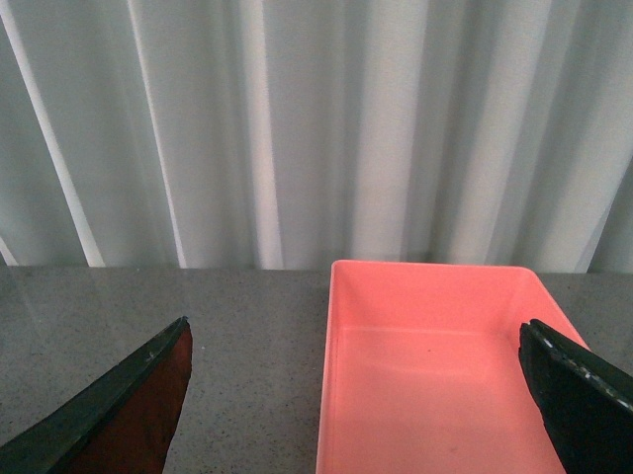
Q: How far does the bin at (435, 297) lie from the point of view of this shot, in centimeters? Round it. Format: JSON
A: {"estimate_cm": 50}
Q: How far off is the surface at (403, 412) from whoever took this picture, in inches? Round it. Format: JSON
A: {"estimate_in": 16}
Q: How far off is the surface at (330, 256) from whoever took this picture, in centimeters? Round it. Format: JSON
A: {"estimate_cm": 67}
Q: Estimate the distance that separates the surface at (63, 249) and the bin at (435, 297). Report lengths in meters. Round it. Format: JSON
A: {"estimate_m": 0.63}
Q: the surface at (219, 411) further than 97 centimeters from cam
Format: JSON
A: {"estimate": false}
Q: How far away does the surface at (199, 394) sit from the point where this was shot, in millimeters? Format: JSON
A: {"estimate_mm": 437}
